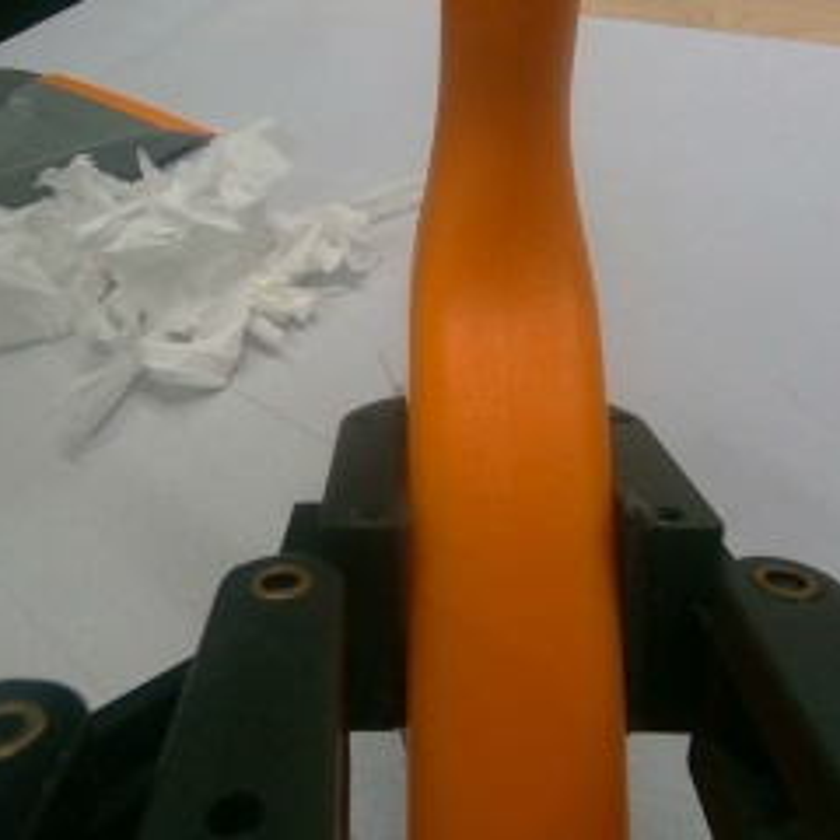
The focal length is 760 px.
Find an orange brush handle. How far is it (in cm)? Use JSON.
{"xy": [516, 614], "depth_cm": 7.7}
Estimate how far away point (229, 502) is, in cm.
22.8
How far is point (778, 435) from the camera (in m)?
0.21
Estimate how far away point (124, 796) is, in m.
0.06
